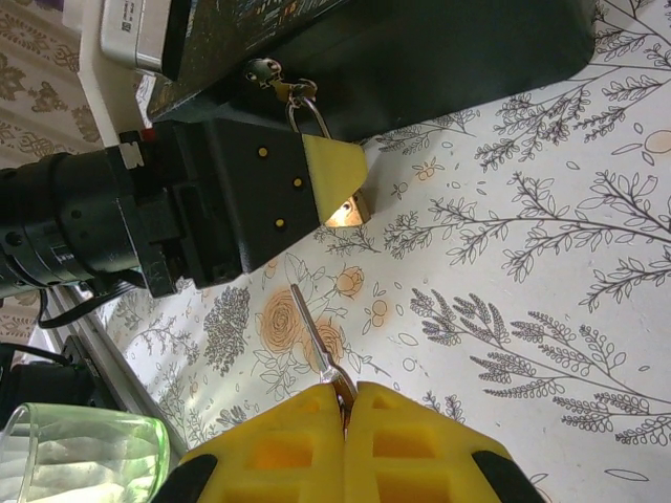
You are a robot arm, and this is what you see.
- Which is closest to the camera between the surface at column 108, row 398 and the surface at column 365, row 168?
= surface at column 365, row 168
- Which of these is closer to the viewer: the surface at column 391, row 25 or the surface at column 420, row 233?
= surface at column 391, row 25
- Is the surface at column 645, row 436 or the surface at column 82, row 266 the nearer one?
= surface at column 645, row 436
